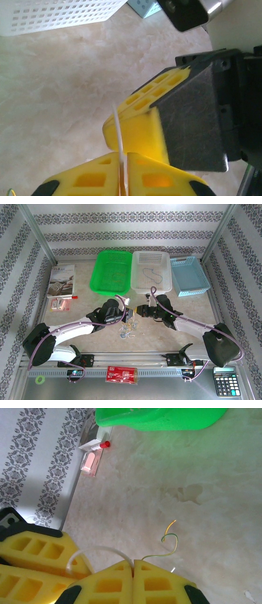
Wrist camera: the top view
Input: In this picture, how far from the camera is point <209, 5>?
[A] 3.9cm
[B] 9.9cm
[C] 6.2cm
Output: [B]
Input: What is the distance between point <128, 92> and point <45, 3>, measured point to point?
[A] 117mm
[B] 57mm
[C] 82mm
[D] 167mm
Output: [D]
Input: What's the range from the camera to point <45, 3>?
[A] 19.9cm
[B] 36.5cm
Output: [A]
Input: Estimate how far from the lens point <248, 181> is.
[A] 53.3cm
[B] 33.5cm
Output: [B]
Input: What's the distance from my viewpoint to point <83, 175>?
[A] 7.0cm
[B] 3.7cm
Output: [A]
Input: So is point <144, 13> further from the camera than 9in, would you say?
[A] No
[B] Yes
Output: [B]
